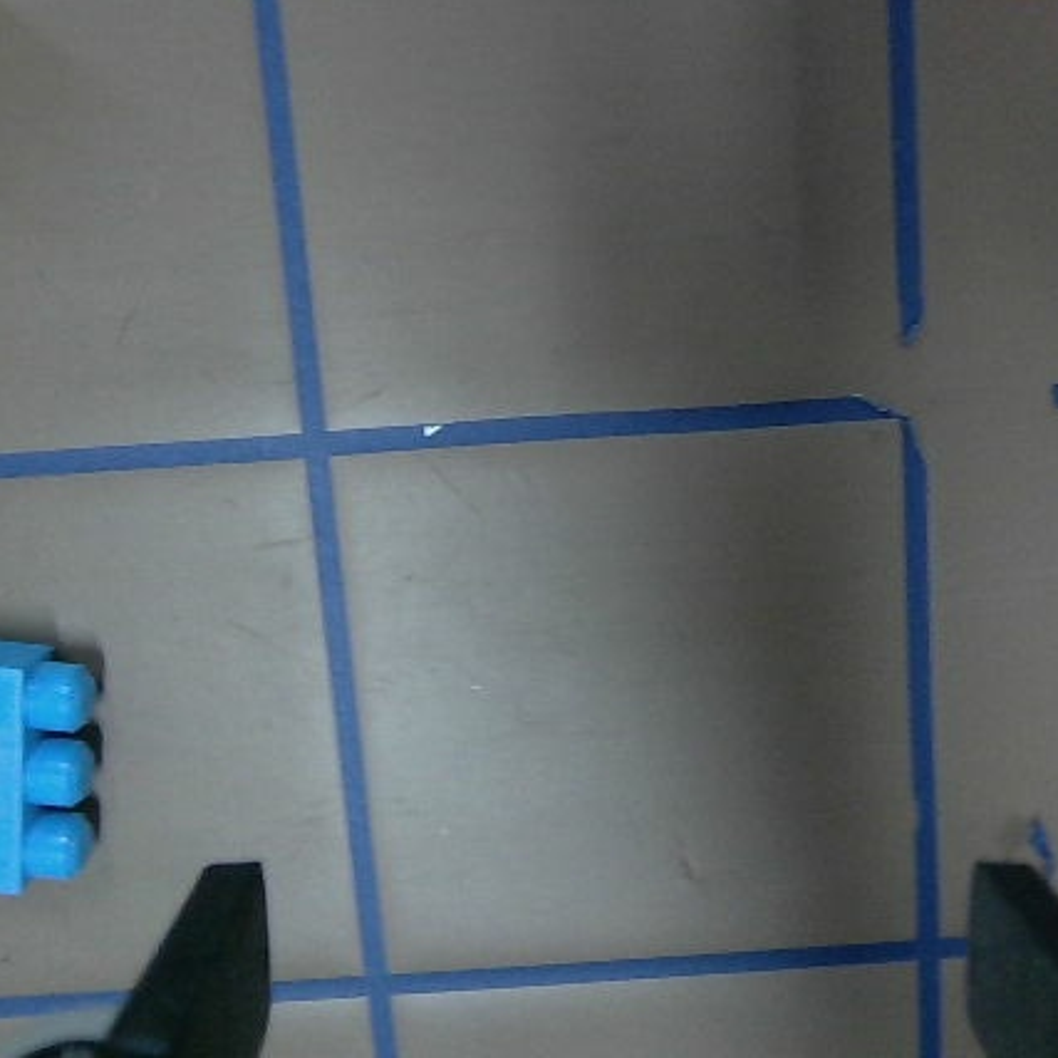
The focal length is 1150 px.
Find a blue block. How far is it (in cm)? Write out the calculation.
Position in the image: (3, 779)
Endpoints: (11, 642), (11, 893)
Span in pixels = 893 - 642 = 251 px
Physical span: about 10.1 cm
Depth = focal length * physical span / span in pixels = 1150 * 10.1 / 251 = 46.3 cm
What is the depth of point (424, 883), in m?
0.497
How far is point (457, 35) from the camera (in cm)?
43.9
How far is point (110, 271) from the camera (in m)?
0.453
